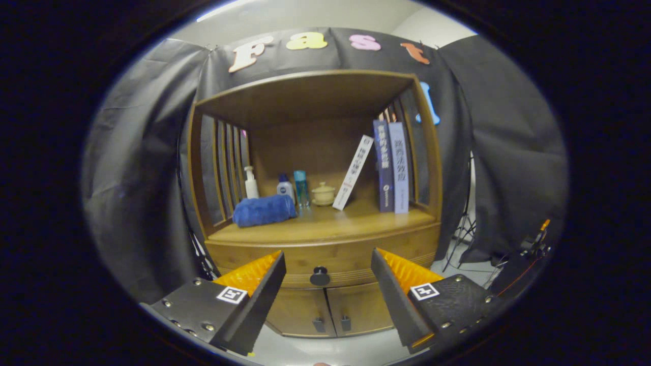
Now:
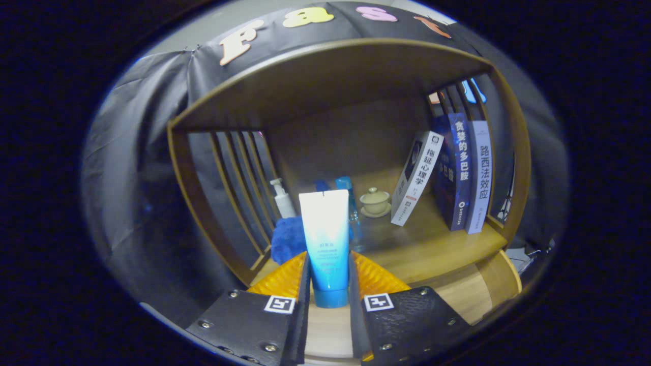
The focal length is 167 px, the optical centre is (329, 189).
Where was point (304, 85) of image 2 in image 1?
[282, 99]
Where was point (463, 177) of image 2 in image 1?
[384, 165]
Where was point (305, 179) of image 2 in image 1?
[272, 174]
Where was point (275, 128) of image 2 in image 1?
[256, 131]
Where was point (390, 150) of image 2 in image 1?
[341, 156]
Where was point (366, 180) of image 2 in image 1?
[320, 178]
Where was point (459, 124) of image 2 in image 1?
[380, 127]
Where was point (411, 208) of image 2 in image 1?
[348, 193]
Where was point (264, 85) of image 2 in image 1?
[259, 95]
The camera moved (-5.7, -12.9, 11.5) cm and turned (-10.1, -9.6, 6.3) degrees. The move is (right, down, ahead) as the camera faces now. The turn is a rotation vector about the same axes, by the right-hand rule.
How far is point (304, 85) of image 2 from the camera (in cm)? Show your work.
Match in image 1: (282, 99)
Lens distortion: too large to triangulate
Depth by eye ≈ 22.9 cm
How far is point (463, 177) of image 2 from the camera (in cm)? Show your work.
Match in image 1: (384, 165)
Lens distortion: too large to triangulate
Depth by eye ≈ 23.6 cm
